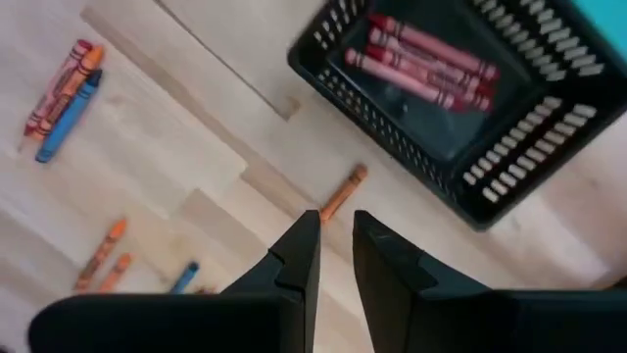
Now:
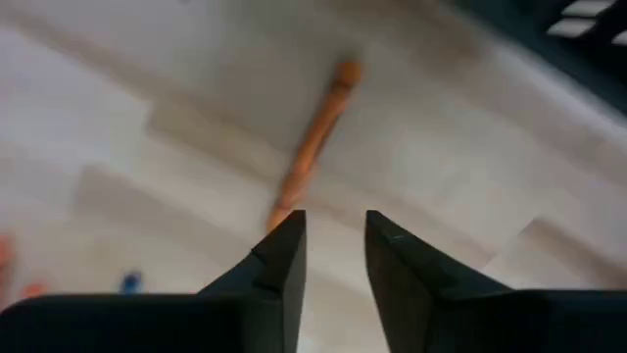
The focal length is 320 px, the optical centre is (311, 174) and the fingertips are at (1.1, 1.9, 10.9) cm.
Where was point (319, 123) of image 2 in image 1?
[338, 195]
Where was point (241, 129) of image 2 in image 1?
[295, 190]
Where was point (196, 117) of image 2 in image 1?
[270, 176]
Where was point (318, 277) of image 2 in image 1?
[330, 302]
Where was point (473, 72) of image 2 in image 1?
[424, 192]
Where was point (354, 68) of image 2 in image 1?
[364, 170]
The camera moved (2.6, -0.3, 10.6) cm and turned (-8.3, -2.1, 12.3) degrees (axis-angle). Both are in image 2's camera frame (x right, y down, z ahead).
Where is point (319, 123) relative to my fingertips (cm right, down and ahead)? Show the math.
Match in image 1: (338, 195)
Lens distortion: small
With the camera's turn undone = (338, 195) rotated by (8.3, 2.1, -12.3) degrees = (349, 141)
Shift in x = 349 − 319 = 30 px
Pixels from centre = 349 − 311 = 38 px
Depth = (focal length × move right − pixels from centre × move ahead) / shift = (320 × 2.6 − 38 × 10.6) / 30 = (832 − 402.8) / 30 = 429.2 / 30 = 14.3 cm
Right of the camera = (x − centre x) × depth / focal length = (319 − 311) × 14.3 / 320 = 0.4 cm
Down from the camera = (y − centre y) × depth / focal length = (123 − 174) × 14.3 / 320 = -2.3 cm
Offset = (right, down, depth) − fingertips = (0.4, -2.3, 14.3) − (1.1, 1.9, 10.9) = (-0.7, -4.2, 3.4) cm
Would closing now pinch that exact spot? no
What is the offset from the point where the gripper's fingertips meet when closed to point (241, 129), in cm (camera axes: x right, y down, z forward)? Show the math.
Match in image 1: (295, 190)
Lens distortion: small
With the camera's turn undone = (295, 190) rotated by (8.3, 2.1, -12.3) degrees = (305, 146)
Shift in x = 305 − 241 = 64 px
Pixels from centre = 305 − 311 = -6 px
Depth = (focal length × move right − pixels from centre × move ahead) / shift = (320 × 2.6 − (-6) × 10.6) / 64 = (832 − (-63.6)) / 64 = 895.6 / 64 = 14.0 cm
Right of the camera = (x − centre x) × depth / focal length = (241 − 311) × 14.0 / 320 = -3.1 cm
Down from the camera = (y − centre y) × depth / focal length = (129 − 174) × 14.0 / 320 = -2.0 cm
Offset = (right, down, depth) − fingertips = (-3.1, -2.0, 14.0) − (1.1, 1.9, 10.9) = (-4.2, -3.9, 3.1) cm
Would closing now pinch that exact spot? no
